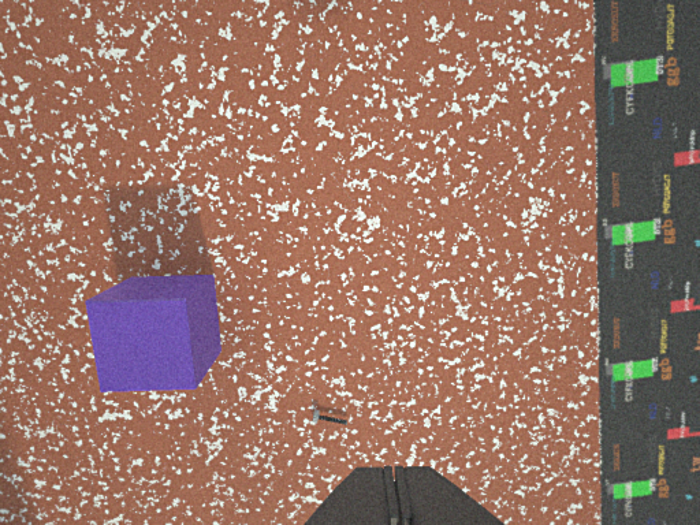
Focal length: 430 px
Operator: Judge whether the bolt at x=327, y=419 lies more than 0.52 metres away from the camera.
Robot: No
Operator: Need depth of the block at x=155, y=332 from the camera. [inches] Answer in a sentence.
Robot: The block at x=155, y=332 appears at a camera distance of 8 inches.
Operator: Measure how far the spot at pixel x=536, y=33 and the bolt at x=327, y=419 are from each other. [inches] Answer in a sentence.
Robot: The actual distance between the spot at pixel x=536, y=33 and the bolt at x=327, y=419 is close to 9 inches.
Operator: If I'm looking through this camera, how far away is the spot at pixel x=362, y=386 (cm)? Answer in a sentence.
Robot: The spot at pixel x=362, y=386 is at a depth of 25 centimetres.
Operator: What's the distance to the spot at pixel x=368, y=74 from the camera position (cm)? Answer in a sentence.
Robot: The estimated depth of the spot at pixel x=368, y=74 from the camera is 21 centimetres.
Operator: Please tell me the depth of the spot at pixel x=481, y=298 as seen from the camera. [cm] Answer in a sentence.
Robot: The camera is separated from the spot at pixel x=481, y=298 by 24 centimetres.
